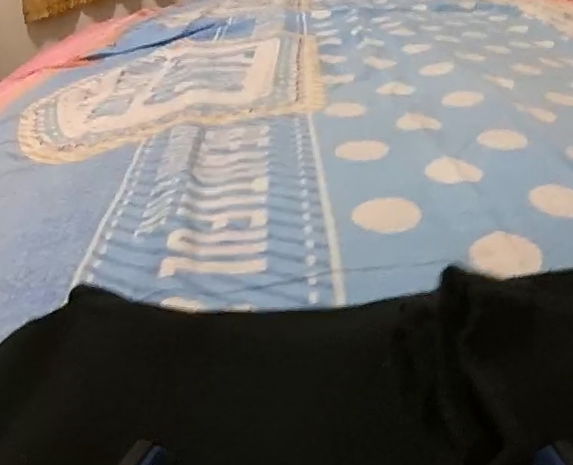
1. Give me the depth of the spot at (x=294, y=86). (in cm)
~39.2 cm
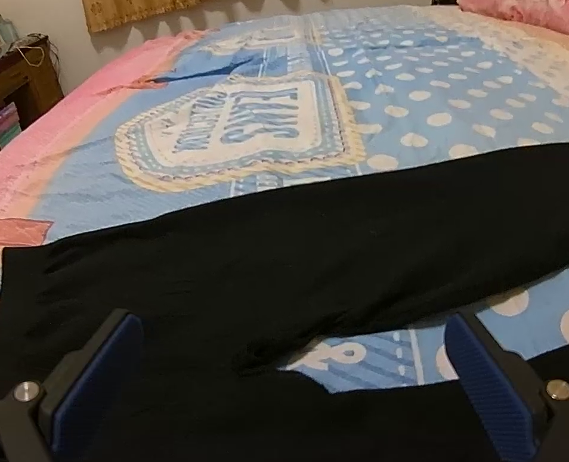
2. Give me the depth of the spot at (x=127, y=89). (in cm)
~66.5 cm
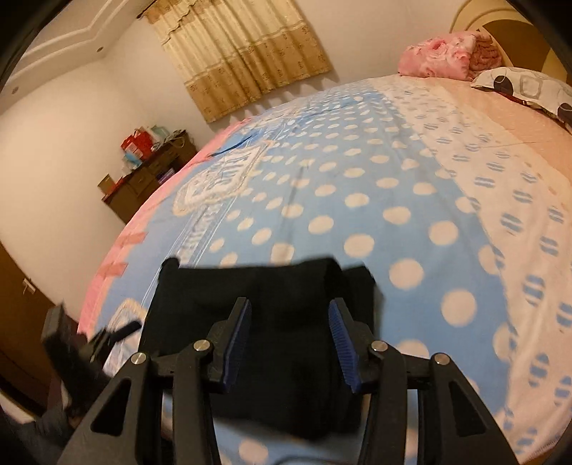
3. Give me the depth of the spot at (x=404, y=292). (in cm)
~16.5 cm
